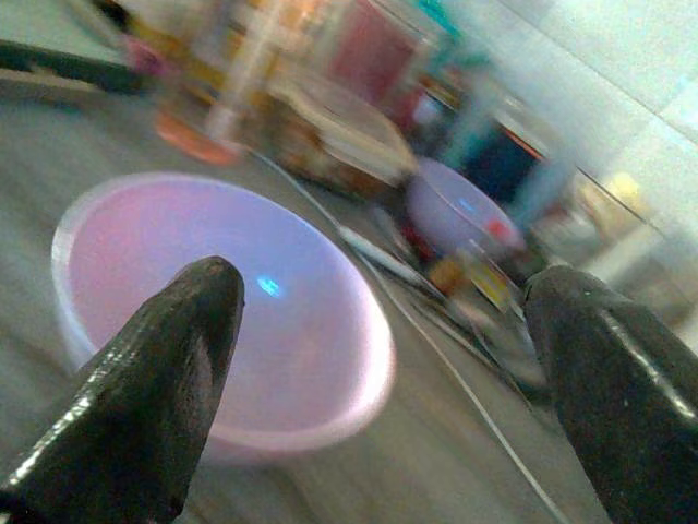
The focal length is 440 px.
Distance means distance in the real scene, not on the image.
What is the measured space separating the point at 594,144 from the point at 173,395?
0.614 m

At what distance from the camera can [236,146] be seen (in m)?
0.363

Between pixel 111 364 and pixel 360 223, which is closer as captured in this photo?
pixel 111 364

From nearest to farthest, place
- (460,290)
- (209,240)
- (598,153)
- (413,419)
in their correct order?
1. (209,240)
2. (413,419)
3. (460,290)
4. (598,153)

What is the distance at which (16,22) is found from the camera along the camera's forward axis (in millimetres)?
298

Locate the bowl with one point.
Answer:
(284, 338)

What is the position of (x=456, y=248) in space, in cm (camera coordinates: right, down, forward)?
(10.4, -0.8, 44.0)

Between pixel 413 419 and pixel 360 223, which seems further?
pixel 360 223

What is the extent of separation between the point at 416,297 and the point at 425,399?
0.352ft

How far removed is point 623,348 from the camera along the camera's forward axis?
67 mm

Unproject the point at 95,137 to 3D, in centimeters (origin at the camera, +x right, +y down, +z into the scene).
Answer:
(-17.0, -7.9, 29.0)

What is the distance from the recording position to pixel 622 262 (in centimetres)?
49.1

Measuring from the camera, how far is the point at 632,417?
6.5cm

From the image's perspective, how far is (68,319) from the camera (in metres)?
0.127

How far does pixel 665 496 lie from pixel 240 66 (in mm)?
329

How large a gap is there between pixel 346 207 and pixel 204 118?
0.152 meters

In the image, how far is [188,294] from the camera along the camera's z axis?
0.248 ft

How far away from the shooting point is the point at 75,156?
267 mm
